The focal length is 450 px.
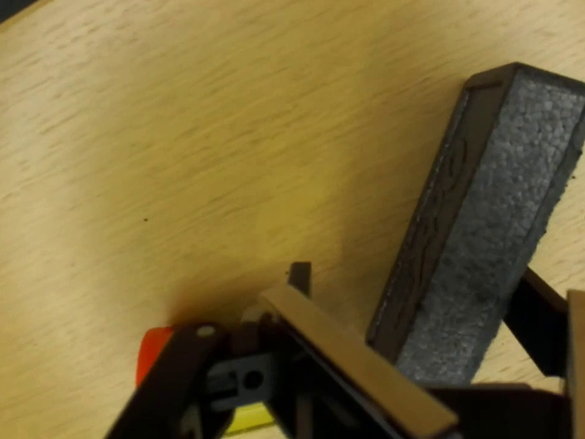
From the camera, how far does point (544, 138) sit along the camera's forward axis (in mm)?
132

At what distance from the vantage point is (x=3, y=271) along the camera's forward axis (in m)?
0.204

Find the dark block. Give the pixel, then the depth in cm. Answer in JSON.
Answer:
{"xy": [485, 226], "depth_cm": 13.9}

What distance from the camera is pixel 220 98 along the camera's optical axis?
183mm

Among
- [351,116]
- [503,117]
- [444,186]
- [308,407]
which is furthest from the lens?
[351,116]

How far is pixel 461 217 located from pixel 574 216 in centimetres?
8.5

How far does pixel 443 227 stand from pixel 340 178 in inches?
2.15

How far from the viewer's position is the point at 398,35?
0.174 metres

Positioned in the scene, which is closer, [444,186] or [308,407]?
[308,407]

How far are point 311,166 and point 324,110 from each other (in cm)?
2.3

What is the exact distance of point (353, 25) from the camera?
17.4 cm

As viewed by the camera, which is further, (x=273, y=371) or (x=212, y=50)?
(x=212, y=50)

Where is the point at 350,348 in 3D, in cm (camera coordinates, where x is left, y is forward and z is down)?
(-1.2, 9.4, 2.7)

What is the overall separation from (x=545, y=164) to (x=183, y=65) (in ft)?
0.451

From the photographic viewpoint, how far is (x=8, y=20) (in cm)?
18.0

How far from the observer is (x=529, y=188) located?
5.32 inches

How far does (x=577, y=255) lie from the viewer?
0.633 feet

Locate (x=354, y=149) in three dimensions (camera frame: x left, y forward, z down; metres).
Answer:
(-0.026, 0.185, -0.029)
